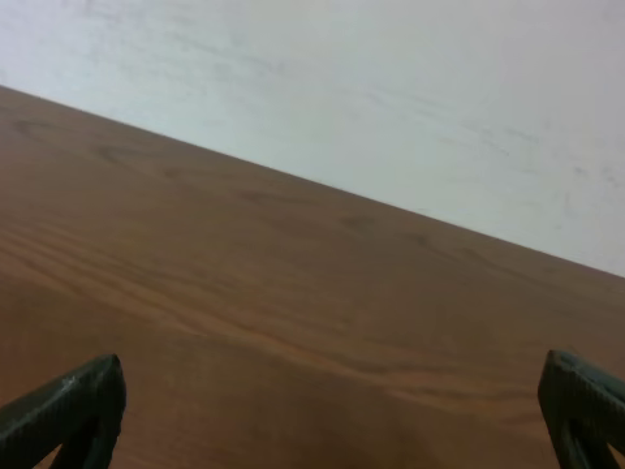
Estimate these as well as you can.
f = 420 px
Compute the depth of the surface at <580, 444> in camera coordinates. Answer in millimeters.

~78 mm

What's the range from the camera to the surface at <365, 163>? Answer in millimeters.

~600 mm

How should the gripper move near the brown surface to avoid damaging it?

Slowly, without scraping it.

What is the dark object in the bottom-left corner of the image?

A black gripper fingertip.

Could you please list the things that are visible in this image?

A brown wood-grained surface, a whitish surface and two black gripper fingertips.

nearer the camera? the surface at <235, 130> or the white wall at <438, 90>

The white wall at <438, 90>

